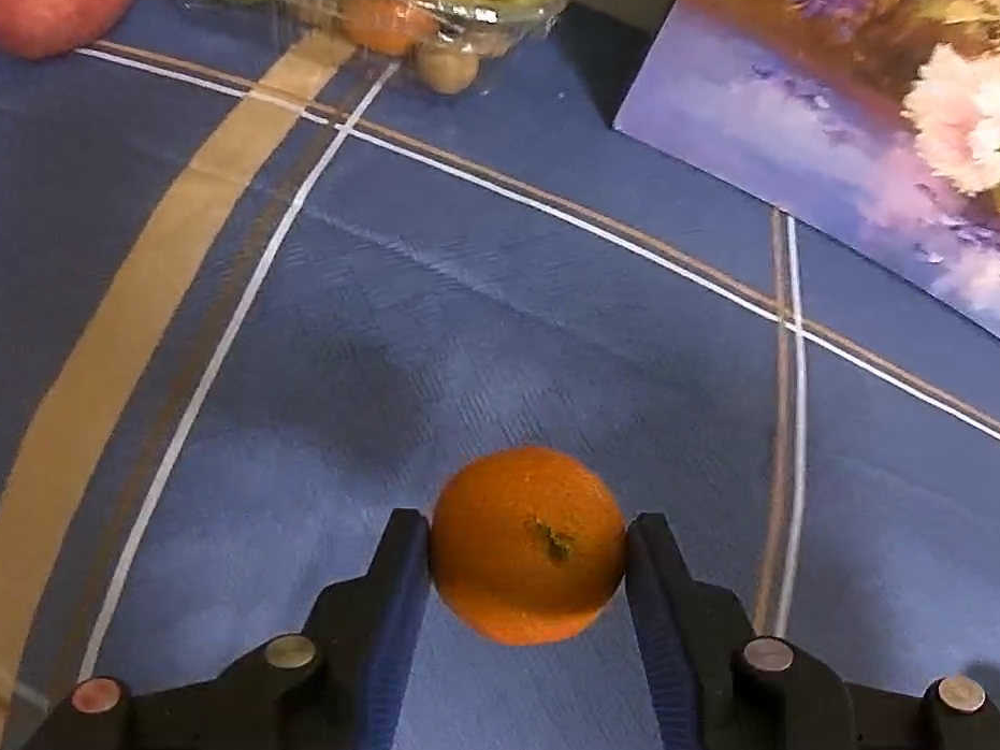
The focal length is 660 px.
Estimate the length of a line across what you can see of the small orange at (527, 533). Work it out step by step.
Actual size ≈ 3.8 cm
Edges: (527, 447), (527, 644)
Size in the image = 644 - 447 = 197 px
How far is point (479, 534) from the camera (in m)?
0.115
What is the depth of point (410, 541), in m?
0.106
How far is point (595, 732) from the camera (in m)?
0.169
